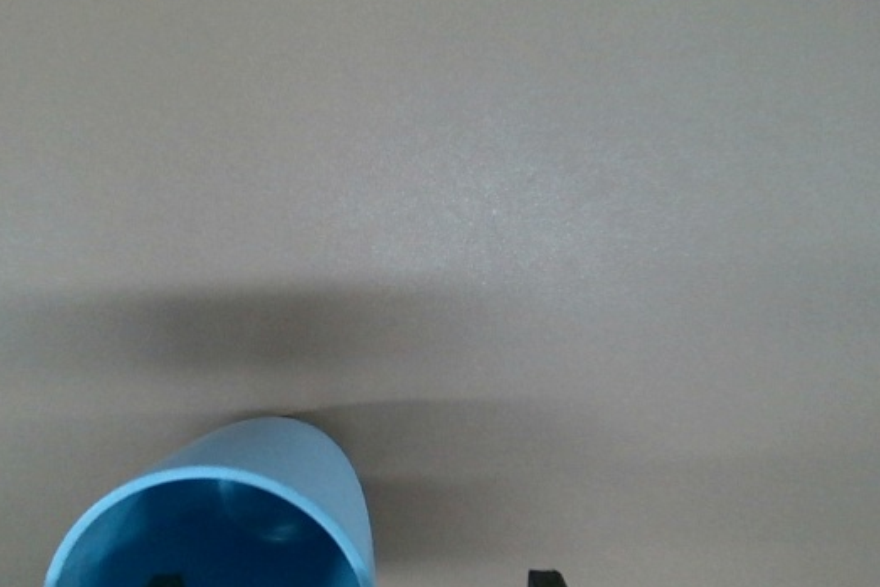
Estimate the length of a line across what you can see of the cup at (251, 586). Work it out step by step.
Physical size ≈ 7.5 cm
Endpoints: (44, 586), (374, 586)
Size in pixels = 374 - 44 = 330 px
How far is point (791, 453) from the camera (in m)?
0.253
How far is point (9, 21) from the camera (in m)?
0.227
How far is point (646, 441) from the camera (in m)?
0.251
